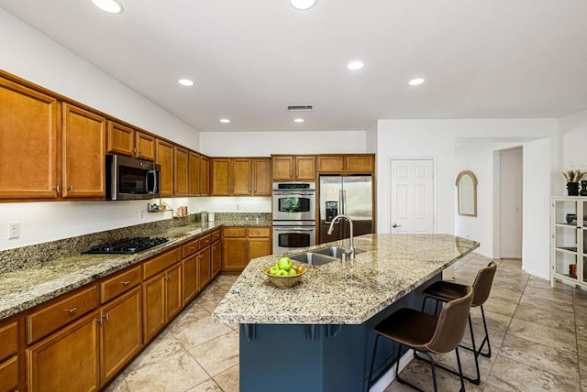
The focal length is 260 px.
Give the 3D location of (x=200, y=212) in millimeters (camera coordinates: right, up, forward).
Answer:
(-1837, -335, 5078)

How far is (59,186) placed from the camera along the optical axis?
1829 mm

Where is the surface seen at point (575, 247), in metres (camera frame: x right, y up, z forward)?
(4.36, -0.80, 3.98)

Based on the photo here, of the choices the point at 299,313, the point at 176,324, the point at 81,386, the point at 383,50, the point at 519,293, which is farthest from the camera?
the point at 519,293

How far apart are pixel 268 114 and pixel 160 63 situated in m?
1.86

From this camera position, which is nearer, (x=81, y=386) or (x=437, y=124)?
(x=81, y=386)

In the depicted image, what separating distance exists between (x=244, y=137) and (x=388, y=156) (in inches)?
111

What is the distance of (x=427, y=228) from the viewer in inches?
173

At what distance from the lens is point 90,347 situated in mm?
1748

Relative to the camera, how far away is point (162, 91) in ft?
10.3

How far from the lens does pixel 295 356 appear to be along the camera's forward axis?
1430 millimetres

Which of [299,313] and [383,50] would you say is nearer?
[299,313]

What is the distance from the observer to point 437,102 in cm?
355

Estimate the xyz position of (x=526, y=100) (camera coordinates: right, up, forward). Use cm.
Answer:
(315, 130, 348)

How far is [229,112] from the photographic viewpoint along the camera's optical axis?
397 centimetres

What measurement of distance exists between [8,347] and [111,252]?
1.09m

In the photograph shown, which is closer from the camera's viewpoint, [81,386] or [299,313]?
[299,313]

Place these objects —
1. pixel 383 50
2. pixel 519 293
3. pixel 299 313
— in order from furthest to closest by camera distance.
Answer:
1. pixel 519 293
2. pixel 383 50
3. pixel 299 313

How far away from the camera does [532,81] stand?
2.89 metres

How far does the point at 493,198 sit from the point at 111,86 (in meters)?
7.08

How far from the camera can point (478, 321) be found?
2994mm

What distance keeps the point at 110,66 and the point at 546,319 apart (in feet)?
18.3

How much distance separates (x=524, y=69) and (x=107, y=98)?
169 inches
